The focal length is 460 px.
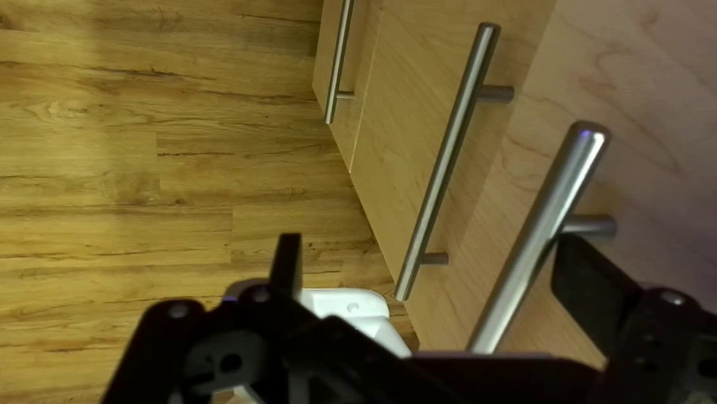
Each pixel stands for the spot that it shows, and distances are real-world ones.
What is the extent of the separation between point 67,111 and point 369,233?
2.321ft

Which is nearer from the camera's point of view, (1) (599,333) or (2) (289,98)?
(1) (599,333)

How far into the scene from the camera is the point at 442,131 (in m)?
0.341

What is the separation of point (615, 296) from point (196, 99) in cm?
86.8

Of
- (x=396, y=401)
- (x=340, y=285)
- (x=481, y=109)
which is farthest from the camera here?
(x=340, y=285)

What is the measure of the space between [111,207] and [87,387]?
62.2 centimetres

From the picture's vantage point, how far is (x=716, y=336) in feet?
0.375

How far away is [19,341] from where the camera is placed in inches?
44.00

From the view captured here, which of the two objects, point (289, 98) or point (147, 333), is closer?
point (147, 333)

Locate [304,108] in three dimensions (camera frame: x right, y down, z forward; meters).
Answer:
(-0.110, -0.192, 0.939)

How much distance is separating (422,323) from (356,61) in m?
0.339

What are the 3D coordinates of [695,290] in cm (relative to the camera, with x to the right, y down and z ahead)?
(9.9, 2.6, 14.0)

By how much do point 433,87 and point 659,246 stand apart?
9.15 inches

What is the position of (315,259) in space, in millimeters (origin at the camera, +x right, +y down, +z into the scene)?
(-112, 147, 1186)

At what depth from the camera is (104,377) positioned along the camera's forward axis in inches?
49.22

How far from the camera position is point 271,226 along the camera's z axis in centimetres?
109.3

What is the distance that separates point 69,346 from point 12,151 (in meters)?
0.564

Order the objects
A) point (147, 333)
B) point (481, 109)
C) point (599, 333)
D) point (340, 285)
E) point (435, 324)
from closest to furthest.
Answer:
point (147, 333) → point (599, 333) → point (481, 109) → point (435, 324) → point (340, 285)

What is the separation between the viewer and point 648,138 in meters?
0.154

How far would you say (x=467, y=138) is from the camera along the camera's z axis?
0.303 metres

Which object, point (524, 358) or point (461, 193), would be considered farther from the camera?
point (461, 193)

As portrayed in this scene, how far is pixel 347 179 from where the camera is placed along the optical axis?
3.484 feet

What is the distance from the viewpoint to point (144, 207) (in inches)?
38.67
